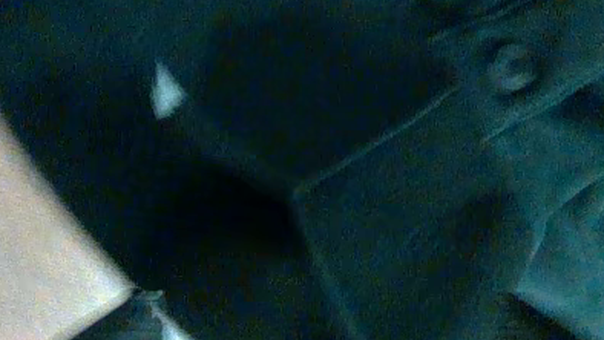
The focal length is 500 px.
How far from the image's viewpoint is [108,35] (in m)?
0.108

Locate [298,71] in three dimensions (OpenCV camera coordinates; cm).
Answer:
(-0.1, -2.2, 10.9)

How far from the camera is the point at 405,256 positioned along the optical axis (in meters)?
0.123

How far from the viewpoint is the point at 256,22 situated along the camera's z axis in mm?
109

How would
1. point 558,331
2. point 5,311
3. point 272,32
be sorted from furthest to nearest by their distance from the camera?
point 5,311, point 272,32, point 558,331

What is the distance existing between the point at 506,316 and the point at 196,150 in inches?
2.85

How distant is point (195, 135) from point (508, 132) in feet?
0.247

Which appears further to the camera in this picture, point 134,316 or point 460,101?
point 460,101

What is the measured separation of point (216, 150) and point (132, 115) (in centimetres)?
2.1

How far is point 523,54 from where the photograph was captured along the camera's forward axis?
11.2 cm

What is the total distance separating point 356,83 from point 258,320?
60 millimetres

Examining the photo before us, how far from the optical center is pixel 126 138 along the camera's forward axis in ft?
0.378

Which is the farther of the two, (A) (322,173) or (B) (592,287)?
(B) (592,287)

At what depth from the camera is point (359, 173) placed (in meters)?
0.116

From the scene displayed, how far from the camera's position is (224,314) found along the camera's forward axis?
0.117 meters

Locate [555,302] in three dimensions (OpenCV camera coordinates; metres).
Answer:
(0.087, 0.045, 0.168)

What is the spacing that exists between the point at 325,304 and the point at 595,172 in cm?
8.3

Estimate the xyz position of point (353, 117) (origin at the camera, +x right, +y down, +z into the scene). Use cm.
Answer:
(1.2, -1.2, 11.2)

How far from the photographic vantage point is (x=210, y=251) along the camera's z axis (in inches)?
4.65

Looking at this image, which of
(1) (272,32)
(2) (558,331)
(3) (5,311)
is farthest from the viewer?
(3) (5,311)

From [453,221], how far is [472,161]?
0.052 ft

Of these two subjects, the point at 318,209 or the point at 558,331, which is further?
the point at 318,209

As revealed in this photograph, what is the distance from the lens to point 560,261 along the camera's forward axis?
0.158 m
